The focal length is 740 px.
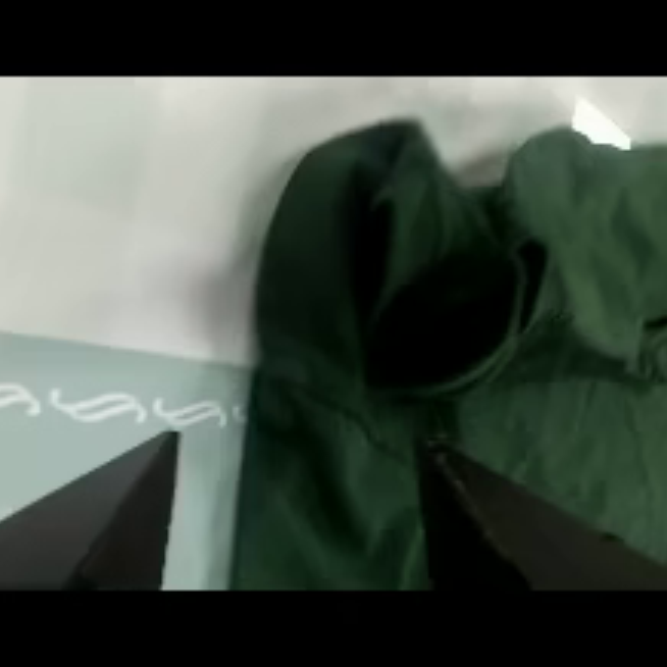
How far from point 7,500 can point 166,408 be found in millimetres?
56

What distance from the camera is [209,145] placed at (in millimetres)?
239

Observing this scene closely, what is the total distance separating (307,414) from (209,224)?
0.080 m

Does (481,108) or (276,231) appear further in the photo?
(481,108)

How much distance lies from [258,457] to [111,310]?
0.082 meters

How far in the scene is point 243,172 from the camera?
0.819 feet

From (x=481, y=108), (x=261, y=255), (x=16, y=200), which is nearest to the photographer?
(x=16, y=200)

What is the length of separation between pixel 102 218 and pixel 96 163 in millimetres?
16

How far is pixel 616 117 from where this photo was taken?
0.457 m

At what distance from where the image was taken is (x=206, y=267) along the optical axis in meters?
0.242

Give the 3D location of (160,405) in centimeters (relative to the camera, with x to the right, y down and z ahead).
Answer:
(-5.6, 2.3, 23.5)

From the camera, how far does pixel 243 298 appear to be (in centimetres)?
25.5

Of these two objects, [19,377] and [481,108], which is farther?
[481,108]

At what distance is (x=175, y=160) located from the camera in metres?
0.230

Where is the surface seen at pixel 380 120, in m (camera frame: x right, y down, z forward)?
(0.019, -0.085, 0.297)

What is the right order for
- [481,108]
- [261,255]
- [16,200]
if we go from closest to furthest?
[16,200]
[261,255]
[481,108]

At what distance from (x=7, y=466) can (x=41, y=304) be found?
46 mm

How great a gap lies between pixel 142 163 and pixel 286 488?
0.128 m

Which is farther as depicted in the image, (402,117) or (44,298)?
(402,117)

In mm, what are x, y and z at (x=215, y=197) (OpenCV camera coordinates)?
(-39, -45, 242)

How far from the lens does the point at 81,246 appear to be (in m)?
0.209

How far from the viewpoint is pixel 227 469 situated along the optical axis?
0.261 meters

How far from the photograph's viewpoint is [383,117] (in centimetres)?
29.9
